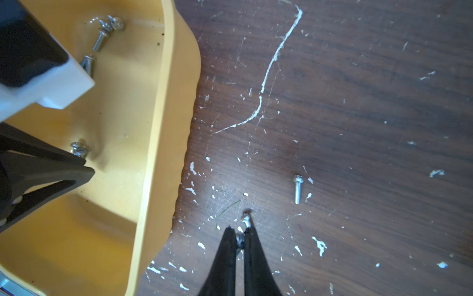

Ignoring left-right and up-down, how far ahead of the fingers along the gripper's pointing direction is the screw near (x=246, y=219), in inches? 2.0 inches
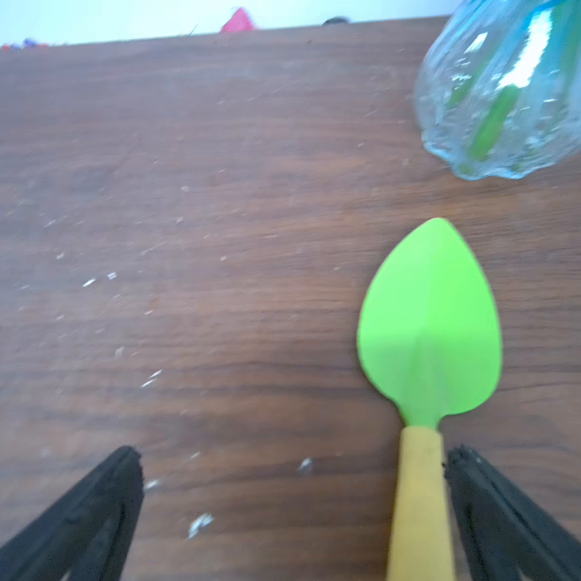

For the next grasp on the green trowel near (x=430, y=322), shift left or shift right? right
